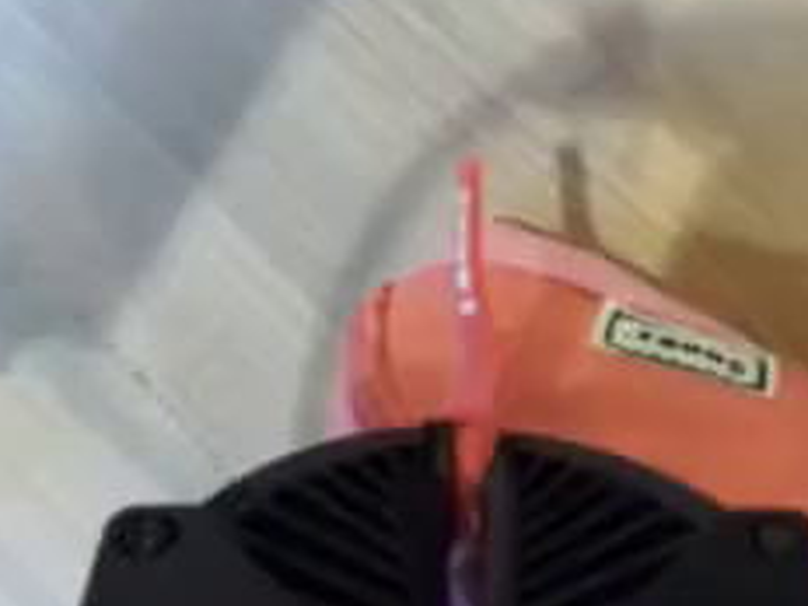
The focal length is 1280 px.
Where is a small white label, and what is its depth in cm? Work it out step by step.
Pixel: (641, 338)
Opposite edges: (595, 321), (779, 379)
Span in pixels = √((779 − 595)² + (379 − 321)²) = 193 px
True span ≈ 3.5 cm
Distance from the camera = focal length × true span / span in pixels = 1280 × 3.5 / 193 = 23.2 cm
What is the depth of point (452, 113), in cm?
29.5
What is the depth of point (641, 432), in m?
0.220
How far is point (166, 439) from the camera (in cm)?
32.5
